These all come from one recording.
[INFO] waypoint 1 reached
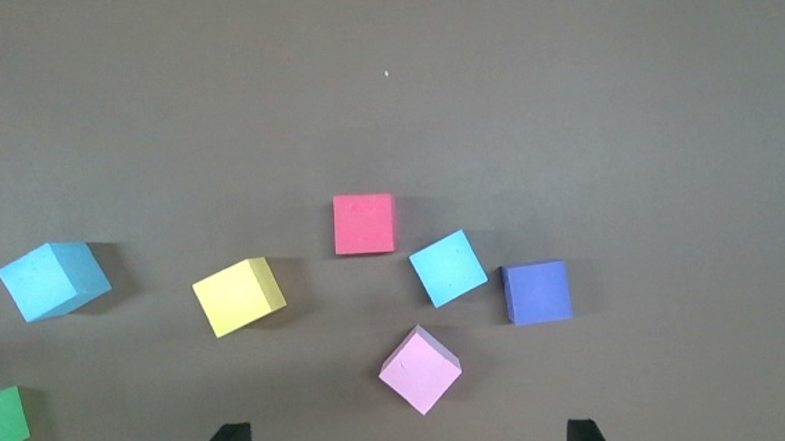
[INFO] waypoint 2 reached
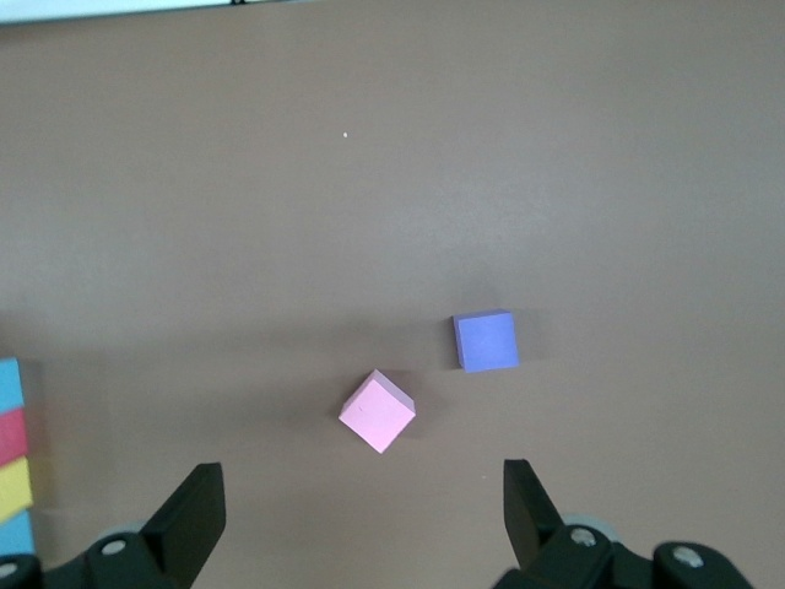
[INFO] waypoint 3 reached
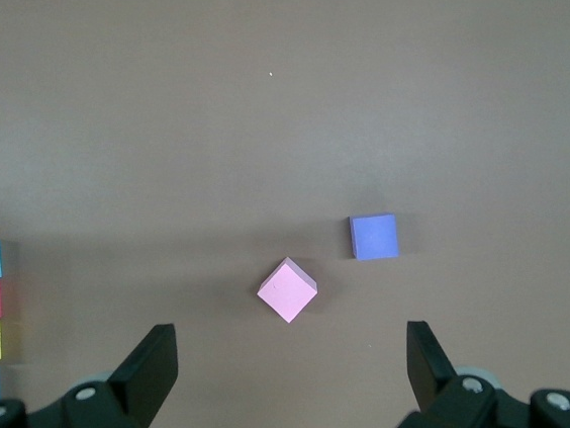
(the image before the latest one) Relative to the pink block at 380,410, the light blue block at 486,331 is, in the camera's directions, 5 in right, 3 in up and 0 in back.
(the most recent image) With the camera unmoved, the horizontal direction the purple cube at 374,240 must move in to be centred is left.
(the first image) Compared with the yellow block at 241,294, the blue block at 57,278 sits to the left in the photo.
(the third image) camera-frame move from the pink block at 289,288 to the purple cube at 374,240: 5 in right, 3 in up and 0 in back
